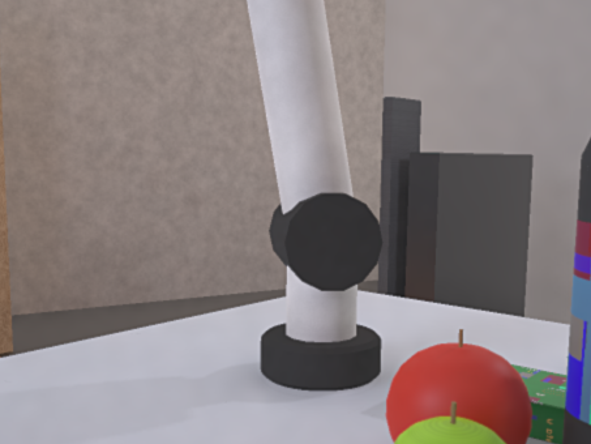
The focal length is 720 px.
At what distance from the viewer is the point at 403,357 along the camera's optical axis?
2.160ft

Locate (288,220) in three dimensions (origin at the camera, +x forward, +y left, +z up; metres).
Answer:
(0.553, 0.005, 0.001)

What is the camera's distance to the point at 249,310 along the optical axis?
853 mm

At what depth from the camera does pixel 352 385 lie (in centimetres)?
56.4

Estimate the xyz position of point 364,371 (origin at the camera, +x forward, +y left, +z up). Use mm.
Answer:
(569, -55, -119)

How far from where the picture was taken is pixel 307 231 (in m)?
0.55

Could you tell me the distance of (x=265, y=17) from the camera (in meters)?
0.55

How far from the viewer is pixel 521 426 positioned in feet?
1.25

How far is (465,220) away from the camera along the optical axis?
1.96m

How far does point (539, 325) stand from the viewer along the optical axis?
2.571 feet

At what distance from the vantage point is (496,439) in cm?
32.9

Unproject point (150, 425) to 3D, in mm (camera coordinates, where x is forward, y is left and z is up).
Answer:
(492, 98, -138)
